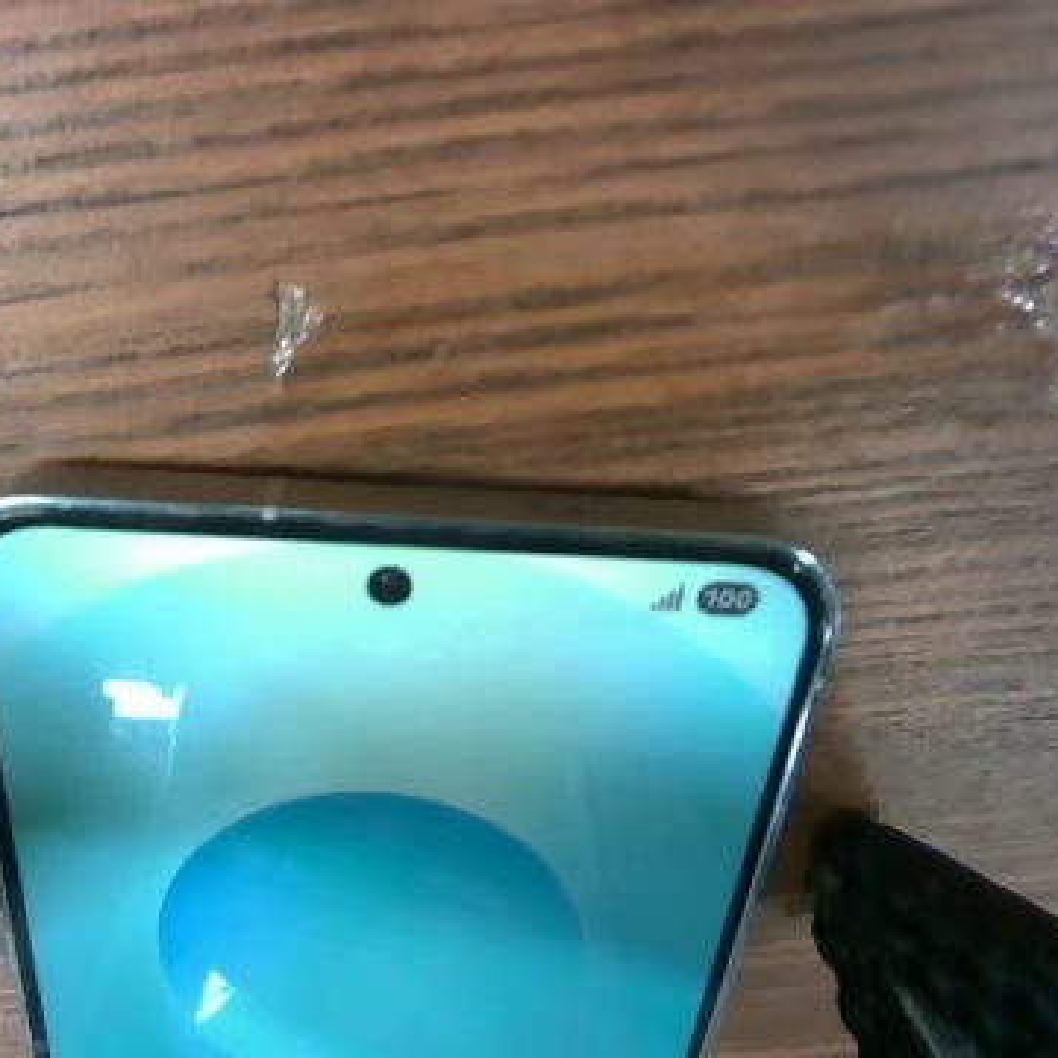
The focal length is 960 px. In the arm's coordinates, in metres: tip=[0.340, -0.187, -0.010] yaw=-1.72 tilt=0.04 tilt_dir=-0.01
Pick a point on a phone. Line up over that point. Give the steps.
Phone: at (386, 718)
Spot straight below the gripper: (383, 869)
Error right in the image ≈ 0.000 m
Error up in the image ≈ 0.021 m
Image right, in the arm's axes = (cos(yaw), sin(yaw)) = (cos(-1.72), sin(-1.72)) = (-0.149, -0.989)
Image up, in the arm's axes = (-sin(yaw), cos(yaw)) = (0.989, -0.149)
Move = error right * image right + error up * image up = 0.000 * (-0.149, -0.989) + 0.021 * (0.989, -0.149) = (0.021, -0.003) m
Target = tip + move = (0.340, -0.187) + (0.021, -0.003) = (0.361, -0.190) m
Distance to move = sqrt(0.021^2 + (-0.003)^2) = 0.021 m
Lined up to begin with (within 0.02 m)? 0.021 >= 0.02, so no
